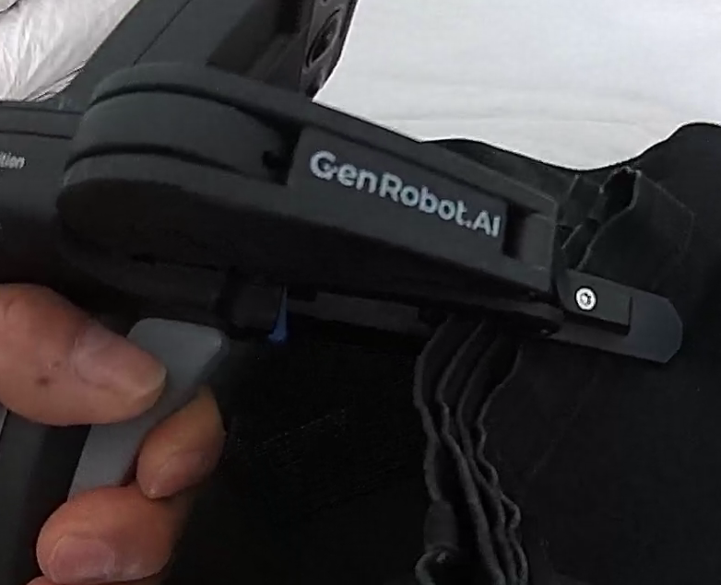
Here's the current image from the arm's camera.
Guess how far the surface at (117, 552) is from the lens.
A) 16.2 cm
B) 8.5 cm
B) 8.5 cm

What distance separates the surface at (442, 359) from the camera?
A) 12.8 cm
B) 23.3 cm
A) 12.8 cm

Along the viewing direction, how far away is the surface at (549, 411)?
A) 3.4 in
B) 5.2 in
B) 5.2 in

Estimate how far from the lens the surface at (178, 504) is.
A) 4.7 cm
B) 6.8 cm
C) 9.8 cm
C) 9.8 cm

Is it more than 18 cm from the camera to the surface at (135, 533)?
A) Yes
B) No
B) No

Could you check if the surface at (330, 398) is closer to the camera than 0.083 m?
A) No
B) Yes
A) No

